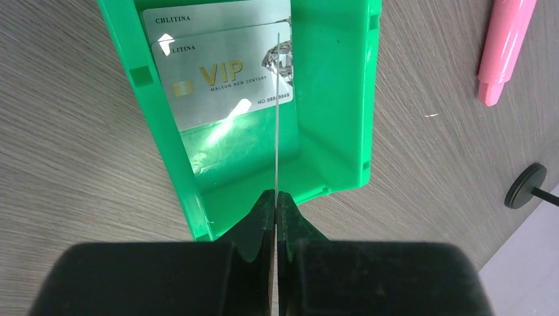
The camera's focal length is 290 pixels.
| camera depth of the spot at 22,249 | 19 cm |
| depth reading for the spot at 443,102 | 34 cm |
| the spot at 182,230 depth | 24 cm |
